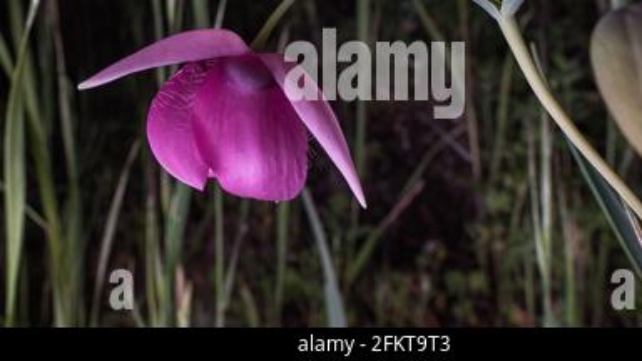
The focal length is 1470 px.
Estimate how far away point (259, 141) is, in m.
0.182
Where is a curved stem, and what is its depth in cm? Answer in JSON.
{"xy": [602, 167], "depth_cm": 15.7}
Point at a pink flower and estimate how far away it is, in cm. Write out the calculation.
Pixel: (233, 116)
Edges: (122, 59), (363, 196)
Apparent span = √((363 − 122)² + (196 − 59)²) = 277 px
True span ≈ 3.4 cm
Depth = focal length × true span / apparent span = 1470 × 3.4 / 277 = 18.0 cm
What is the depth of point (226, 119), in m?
0.183
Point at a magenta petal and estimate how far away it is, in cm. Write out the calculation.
Pixel: (173, 54)
Edges: (79, 84), (239, 37)
Apparent span = √((239 − 79)² + (84 − 37)²) = 167 px
True span ≈ 1.9 cm
Depth = focal length × true span / apparent span = 1470 × 1.9 / 167 = 16.7 cm
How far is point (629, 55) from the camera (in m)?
0.144
